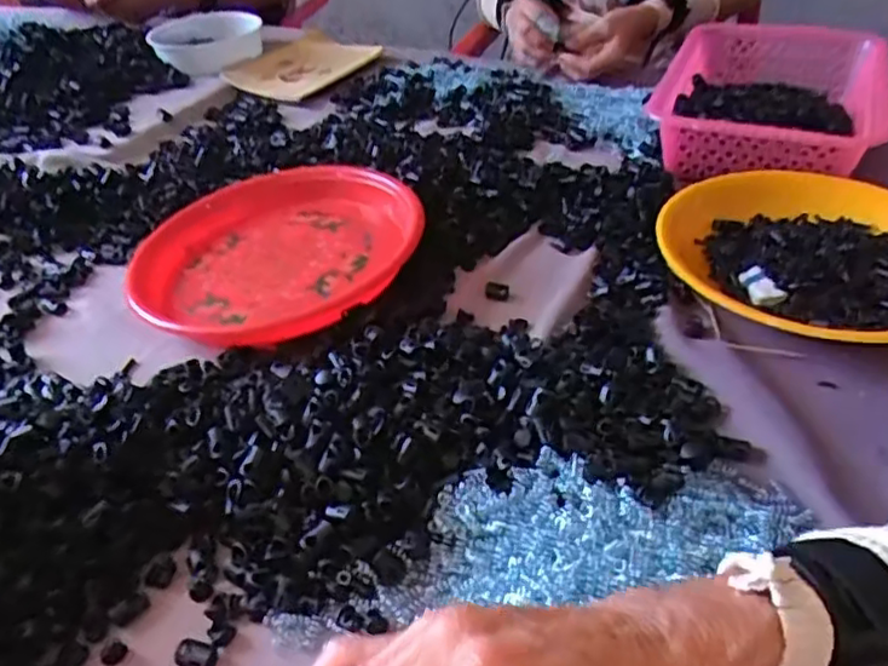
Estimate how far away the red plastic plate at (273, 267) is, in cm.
64.1
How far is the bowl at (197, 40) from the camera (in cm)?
107.0
